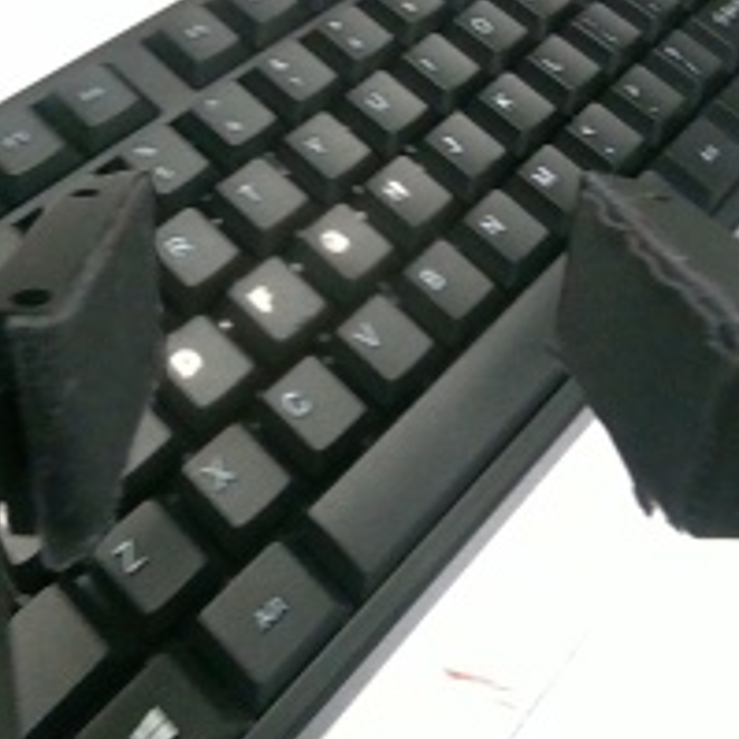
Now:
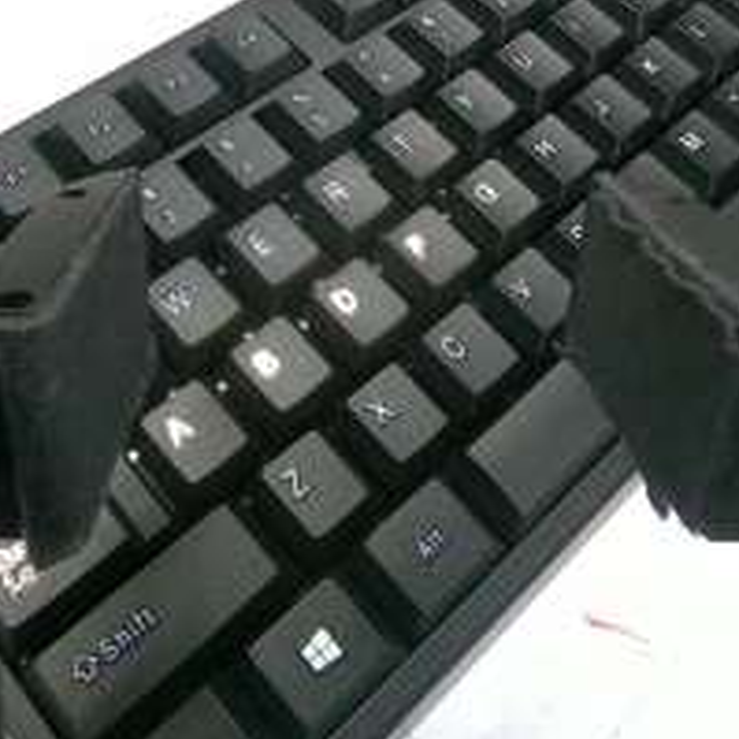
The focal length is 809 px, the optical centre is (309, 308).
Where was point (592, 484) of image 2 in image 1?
[441, 536]
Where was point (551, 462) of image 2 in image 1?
[396, 517]
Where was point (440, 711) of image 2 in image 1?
out of view
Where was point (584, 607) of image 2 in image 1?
[442, 663]
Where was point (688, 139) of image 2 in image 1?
[541, 175]
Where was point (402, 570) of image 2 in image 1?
[240, 641]
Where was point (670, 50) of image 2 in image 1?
[523, 85]
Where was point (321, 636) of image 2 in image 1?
[153, 718]
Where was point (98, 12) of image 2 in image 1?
out of view
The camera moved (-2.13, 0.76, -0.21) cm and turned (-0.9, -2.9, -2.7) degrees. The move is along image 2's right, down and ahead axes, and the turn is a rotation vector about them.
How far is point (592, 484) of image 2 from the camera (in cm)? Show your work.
Match in image 1: (441, 536)
Lens distortion: small
Corrected for the turn = (441, 536) rotated by (0.9, 2.9, 2.7) degrees = (472, 531)
Parallax in x = 472 - 592 = -120 px
Pixels from centre = 472 - 309 = 163 px
Depth = (focal length × move right - pixels from centre × move ahead) / parallax = (809 × (-2.13) - 163 × (-0.21)) / (-120) = (-1723.17 - (-34.23)) / (-120) = -1688.94 / (-120) = 14.1 cm
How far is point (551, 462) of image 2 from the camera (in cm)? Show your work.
Match in image 1: (396, 517)
Lens distortion: small
Corrected for the turn = (396, 517) rotated by (0.9, 2.9, 2.7) degrees = (428, 510)
Parallax in x = 428 - 551 = -123 px
Pixels from centre = 428 - 309 = 119 px
Depth = (focal length × move right - pixels from centre × move ahead) / parallax = (809 × (-2.13) - 119 × (-0.21)) / (-123) = (-1723.17 - (-24.99)) / (-123) = -1698.18 / (-123) = 13.8 cm
